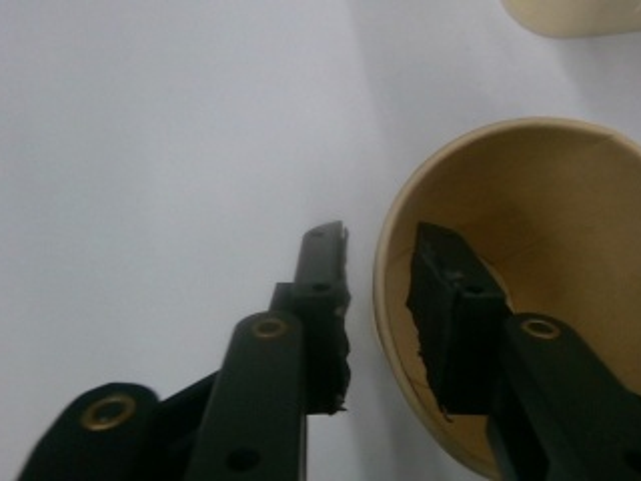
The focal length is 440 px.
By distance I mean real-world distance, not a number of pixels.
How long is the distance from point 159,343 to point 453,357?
119mm

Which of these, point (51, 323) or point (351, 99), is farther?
point (351, 99)

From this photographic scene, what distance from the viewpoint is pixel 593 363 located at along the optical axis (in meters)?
0.06

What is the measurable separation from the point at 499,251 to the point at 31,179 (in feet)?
0.58

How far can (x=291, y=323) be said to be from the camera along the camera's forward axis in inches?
2.96

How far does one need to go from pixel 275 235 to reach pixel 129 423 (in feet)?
0.38

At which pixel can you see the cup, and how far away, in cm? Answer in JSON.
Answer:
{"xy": [615, 249], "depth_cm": 8.6}

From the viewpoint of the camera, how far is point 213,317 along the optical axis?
0.532 ft

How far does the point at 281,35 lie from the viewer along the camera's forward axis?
19.0 centimetres

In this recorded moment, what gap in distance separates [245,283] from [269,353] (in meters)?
0.10

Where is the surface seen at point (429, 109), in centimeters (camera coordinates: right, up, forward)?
(4.6, 5.6, 18.3)

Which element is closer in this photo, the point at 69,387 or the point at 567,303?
the point at 567,303

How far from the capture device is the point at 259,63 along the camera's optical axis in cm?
18.6

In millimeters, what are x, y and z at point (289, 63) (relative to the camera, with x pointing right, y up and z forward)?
(-13, 76, 187)

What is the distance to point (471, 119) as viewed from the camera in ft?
0.60

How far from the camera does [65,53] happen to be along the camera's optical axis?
0.19 metres

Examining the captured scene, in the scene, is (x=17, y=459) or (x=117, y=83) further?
(x=117, y=83)

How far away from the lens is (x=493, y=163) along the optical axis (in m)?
0.09
